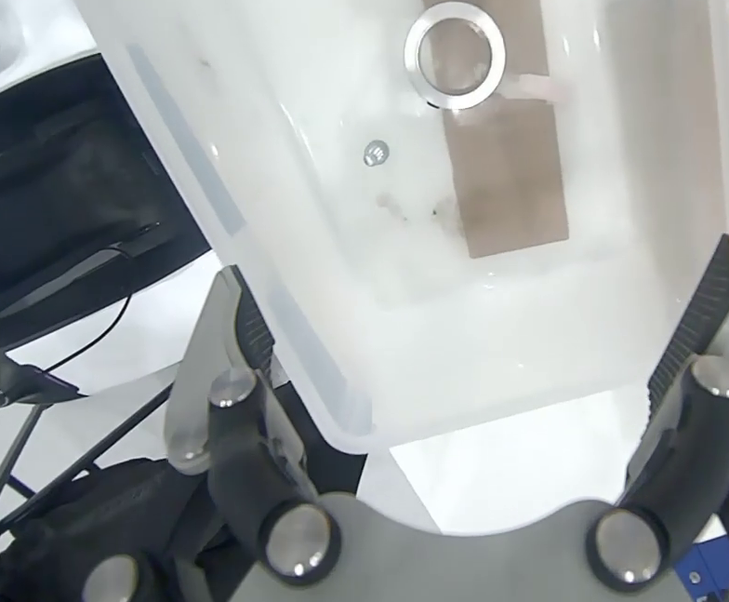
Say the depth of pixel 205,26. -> 215 millimeters
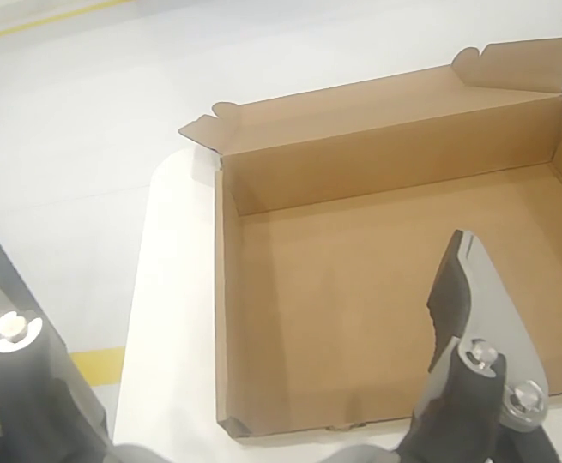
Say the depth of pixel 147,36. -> 2320 millimeters
